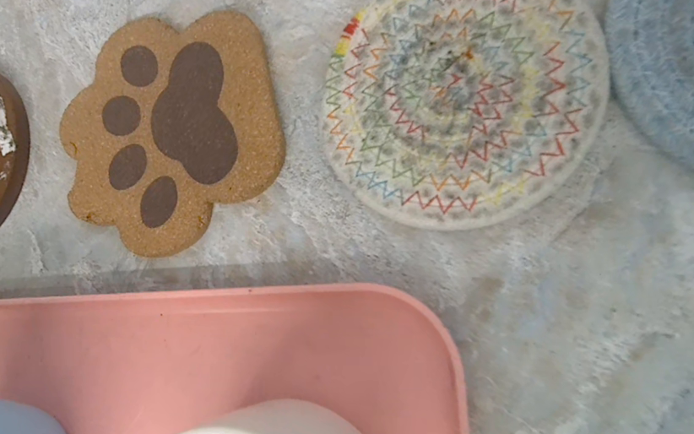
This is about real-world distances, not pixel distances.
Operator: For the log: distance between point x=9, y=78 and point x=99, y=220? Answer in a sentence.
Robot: A string stretched from point x=9, y=78 to point x=99, y=220 would measure 0.12 m.
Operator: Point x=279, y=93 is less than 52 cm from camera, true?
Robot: yes
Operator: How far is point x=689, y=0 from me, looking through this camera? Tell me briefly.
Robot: The distance from the camera to point x=689, y=0 is 0.24 m.
